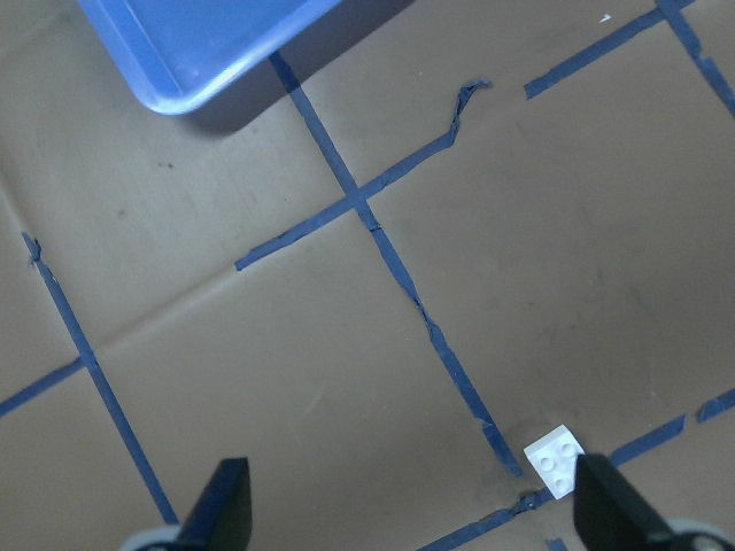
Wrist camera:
What's the forward offset of the blue tray @ [177, 51] from the fingertips along the tool axis?
A. 0.258 m
B. 0.675 m
C. 0.159 m
D. 0.417 m
A
how much to nudge the hand left or right for the blue tray @ [177, 51]
A. 0.157 m left
B. 0.157 m right
A
